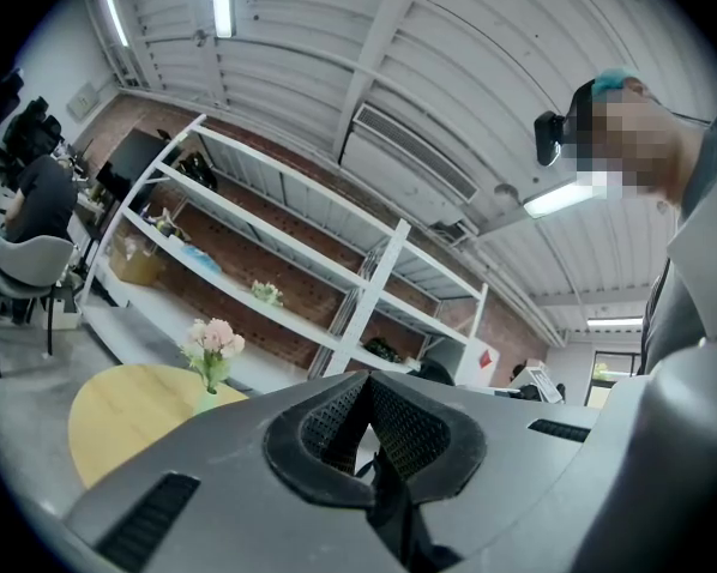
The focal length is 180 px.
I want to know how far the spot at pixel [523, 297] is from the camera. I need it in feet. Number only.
6.8
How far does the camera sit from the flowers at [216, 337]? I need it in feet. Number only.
1.1
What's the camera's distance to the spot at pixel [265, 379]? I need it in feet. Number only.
3.4
